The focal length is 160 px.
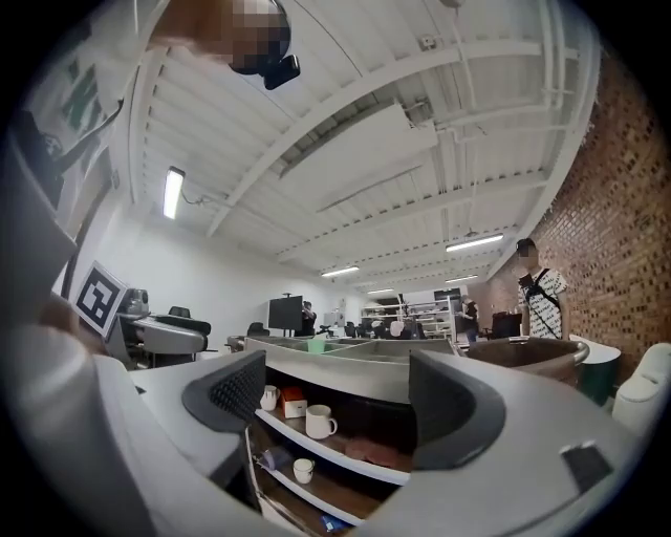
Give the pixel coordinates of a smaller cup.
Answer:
(303, 469)

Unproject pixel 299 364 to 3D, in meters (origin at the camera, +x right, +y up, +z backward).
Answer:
(-0.108, -0.260, -0.394)

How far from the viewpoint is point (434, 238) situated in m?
3.40

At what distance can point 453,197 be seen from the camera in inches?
77.45

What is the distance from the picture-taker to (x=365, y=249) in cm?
402.9

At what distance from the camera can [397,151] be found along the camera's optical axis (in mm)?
1212

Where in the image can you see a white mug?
(318, 421)

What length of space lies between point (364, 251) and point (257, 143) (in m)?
3.33

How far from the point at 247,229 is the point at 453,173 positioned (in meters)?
3.70

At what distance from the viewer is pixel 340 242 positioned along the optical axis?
371.7 cm

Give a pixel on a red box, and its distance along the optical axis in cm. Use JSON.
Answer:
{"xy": [289, 402], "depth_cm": 49.0}

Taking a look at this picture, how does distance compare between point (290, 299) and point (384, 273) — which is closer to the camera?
point (290, 299)

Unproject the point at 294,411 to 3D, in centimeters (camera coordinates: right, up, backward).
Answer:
(-17.1, -54.5, -48.0)

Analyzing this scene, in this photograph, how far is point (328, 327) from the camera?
4.65 m

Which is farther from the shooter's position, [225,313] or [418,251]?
[418,251]

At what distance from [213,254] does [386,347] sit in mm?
3711

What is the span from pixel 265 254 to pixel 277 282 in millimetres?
832

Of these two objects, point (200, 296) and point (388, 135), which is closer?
point (388, 135)

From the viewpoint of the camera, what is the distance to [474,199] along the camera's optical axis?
6.017ft

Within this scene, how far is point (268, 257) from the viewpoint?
4087 millimetres
